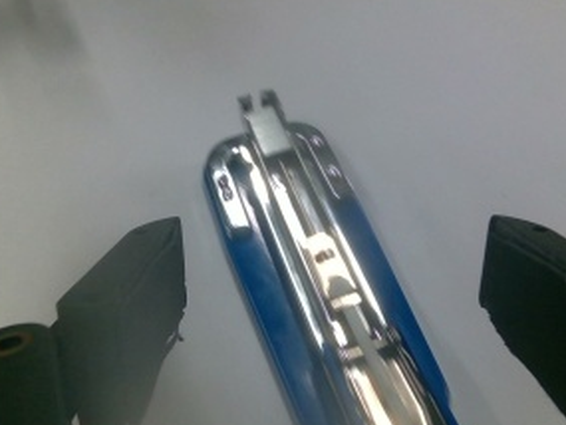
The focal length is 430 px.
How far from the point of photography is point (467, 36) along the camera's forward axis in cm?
24.7

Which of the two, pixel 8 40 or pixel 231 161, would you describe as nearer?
pixel 231 161

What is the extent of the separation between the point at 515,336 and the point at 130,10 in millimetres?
282

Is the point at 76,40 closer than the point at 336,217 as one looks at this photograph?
No

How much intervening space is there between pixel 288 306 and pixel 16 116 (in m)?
0.180

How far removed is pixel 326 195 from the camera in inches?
6.33

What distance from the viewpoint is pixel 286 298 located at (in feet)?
0.491

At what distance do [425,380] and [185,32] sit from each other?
231 millimetres

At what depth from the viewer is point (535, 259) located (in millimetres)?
77

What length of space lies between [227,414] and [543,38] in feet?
0.846

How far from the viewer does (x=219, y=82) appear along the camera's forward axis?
23.4 centimetres

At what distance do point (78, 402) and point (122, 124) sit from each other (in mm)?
178

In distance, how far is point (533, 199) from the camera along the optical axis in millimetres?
184

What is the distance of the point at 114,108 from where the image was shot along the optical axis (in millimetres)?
226

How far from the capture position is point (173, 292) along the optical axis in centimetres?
8.8

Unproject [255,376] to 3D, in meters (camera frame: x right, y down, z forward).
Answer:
(-0.010, 0.057, 0.149)

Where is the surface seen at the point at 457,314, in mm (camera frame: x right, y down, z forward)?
(65, 38, 158)

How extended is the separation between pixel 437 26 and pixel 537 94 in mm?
72

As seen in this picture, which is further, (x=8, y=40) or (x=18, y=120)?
(x=8, y=40)

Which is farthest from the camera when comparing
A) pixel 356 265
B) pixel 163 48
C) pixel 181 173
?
pixel 163 48

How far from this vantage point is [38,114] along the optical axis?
0.226 meters

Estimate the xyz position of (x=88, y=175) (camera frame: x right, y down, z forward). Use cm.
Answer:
(-9.0, -1.7, 20.2)

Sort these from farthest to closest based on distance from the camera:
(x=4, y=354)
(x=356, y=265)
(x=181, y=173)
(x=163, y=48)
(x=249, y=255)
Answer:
(x=163, y=48)
(x=181, y=173)
(x=249, y=255)
(x=356, y=265)
(x=4, y=354)
